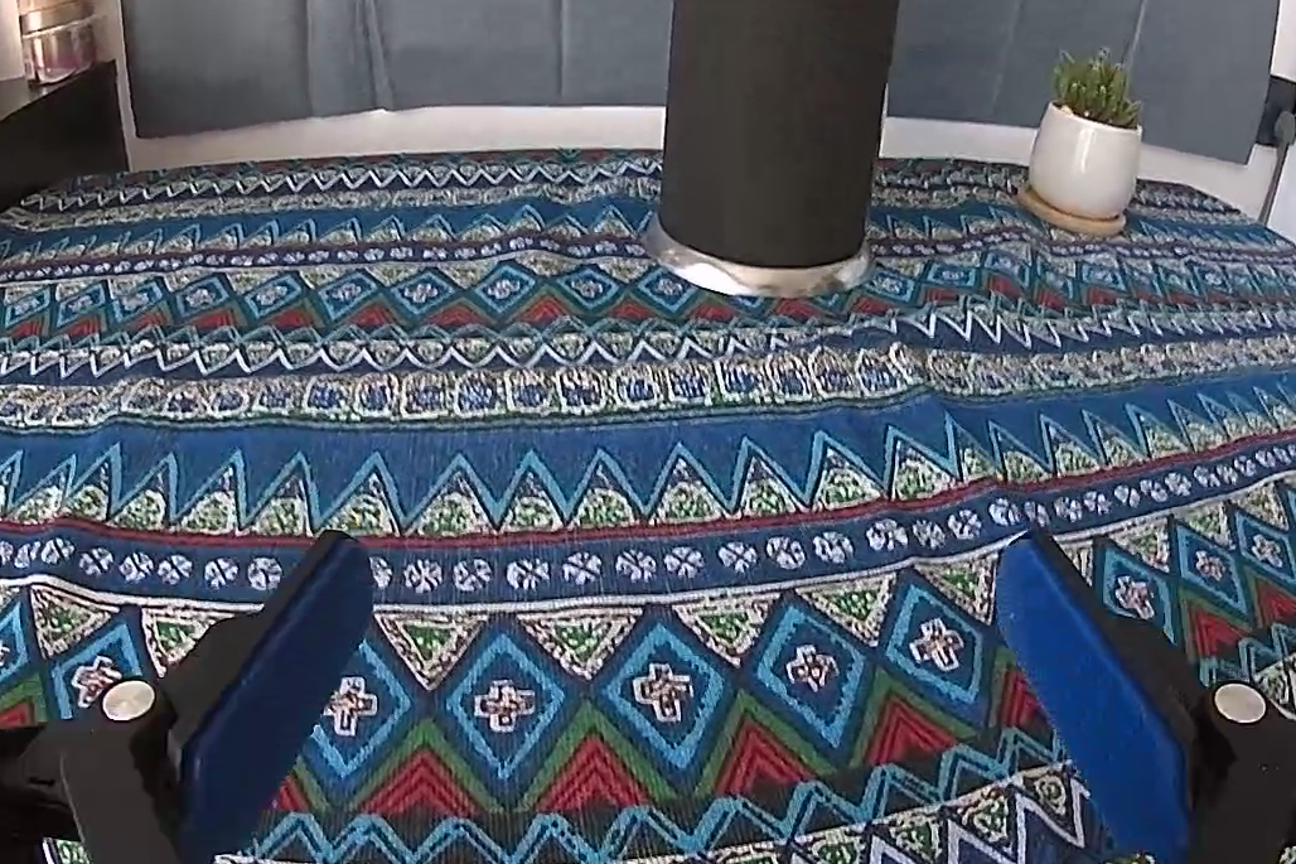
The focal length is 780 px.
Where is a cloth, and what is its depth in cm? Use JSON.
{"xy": [680, 787], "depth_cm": 14.7}
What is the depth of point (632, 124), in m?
0.63
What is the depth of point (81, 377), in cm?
24.8
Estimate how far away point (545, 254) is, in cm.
36.7
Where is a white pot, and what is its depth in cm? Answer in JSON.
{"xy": [1086, 167], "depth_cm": 46.4}
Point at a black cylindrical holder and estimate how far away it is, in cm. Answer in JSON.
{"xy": [778, 19], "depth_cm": 30.4}
